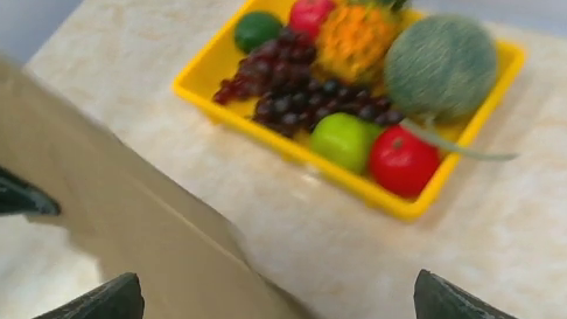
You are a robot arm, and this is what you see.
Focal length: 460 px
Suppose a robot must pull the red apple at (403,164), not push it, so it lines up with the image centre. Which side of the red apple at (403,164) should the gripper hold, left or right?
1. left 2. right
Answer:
1
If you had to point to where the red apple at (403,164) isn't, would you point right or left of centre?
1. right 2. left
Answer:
2
